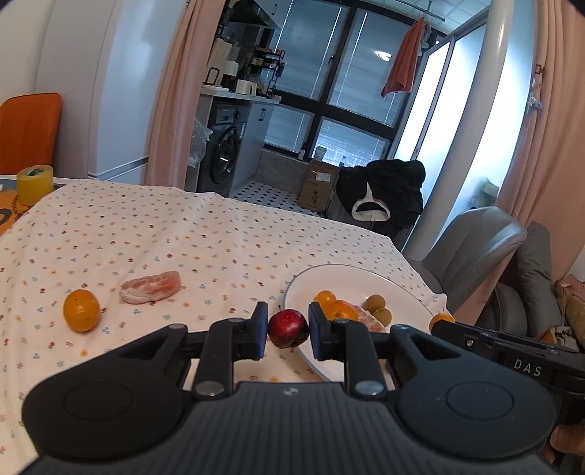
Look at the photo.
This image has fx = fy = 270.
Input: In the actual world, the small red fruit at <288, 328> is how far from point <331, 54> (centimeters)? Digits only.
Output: 292.8
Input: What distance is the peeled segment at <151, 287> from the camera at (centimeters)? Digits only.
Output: 24.8
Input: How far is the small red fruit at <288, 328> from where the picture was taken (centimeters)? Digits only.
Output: 12.9
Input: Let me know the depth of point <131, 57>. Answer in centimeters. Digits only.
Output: 66.2
